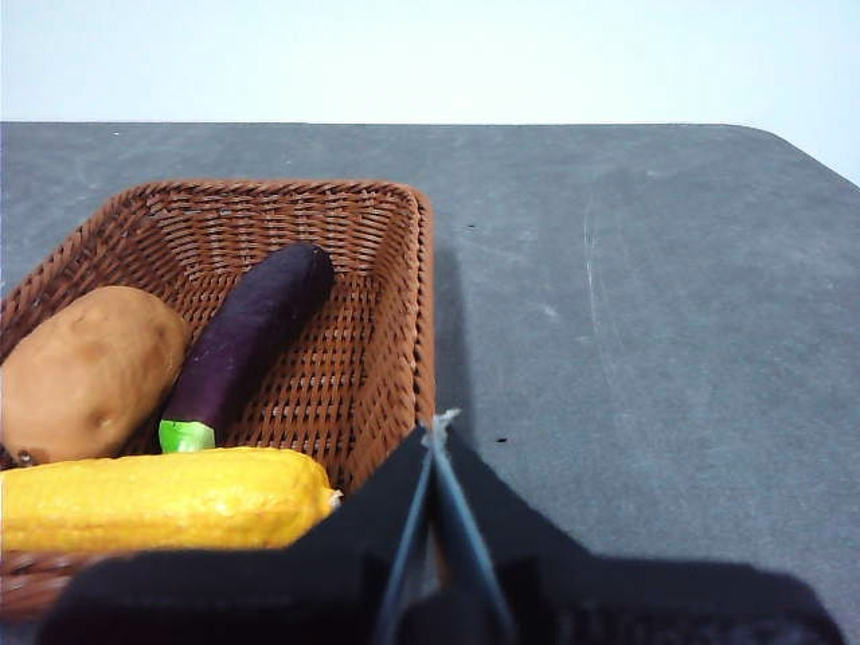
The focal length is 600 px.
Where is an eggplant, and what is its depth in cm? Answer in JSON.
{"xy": [249, 343], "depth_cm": 29.2}
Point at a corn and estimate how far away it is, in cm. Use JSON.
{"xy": [163, 499], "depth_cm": 20.0}
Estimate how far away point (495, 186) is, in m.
0.56
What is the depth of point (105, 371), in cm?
23.4
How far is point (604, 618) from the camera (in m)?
0.05
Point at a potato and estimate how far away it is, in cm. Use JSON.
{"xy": [88, 370], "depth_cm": 23.0}
